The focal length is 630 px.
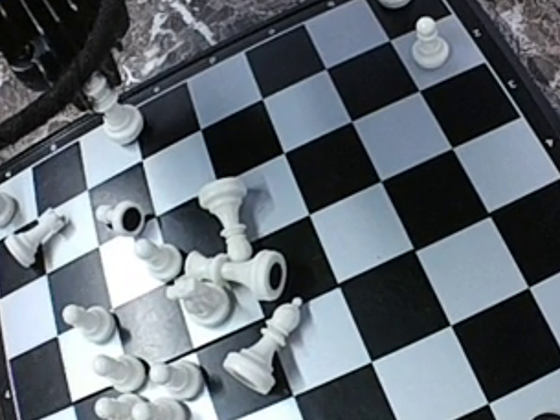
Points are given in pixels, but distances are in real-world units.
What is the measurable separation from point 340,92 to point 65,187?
142 millimetres

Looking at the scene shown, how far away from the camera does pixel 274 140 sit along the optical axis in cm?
27.1

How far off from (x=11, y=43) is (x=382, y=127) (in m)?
0.15

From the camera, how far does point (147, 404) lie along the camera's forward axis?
222mm

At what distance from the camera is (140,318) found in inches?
10.17

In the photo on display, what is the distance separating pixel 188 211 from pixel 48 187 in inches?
3.35

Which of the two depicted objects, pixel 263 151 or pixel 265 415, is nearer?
pixel 265 415

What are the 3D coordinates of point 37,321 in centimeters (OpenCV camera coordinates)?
(-11.3, 5.1, 27.5)

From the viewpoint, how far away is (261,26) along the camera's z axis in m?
0.30

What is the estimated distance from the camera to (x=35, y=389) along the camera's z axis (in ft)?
0.86

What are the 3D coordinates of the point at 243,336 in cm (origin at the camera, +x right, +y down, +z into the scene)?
(-1.5, 4.9, 24.0)

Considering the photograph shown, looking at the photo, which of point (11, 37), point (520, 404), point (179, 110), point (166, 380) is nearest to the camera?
point (11, 37)

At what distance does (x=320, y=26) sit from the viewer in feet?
0.95

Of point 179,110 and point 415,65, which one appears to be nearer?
point 415,65

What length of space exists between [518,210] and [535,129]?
0.119ft

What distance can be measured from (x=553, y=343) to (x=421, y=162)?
8.8 centimetres

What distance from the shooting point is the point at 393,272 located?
0.759 ft

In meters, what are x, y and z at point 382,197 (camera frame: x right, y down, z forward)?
(0.040, -0.005, 0.245)

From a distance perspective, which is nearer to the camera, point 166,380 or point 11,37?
point 11,37

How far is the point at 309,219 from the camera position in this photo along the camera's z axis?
0.823ft

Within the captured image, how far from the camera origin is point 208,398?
235mm

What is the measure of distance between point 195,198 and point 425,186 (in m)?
0.10

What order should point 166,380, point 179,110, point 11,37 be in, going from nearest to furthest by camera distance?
point 11,37 < point 166,380 < point 179,110
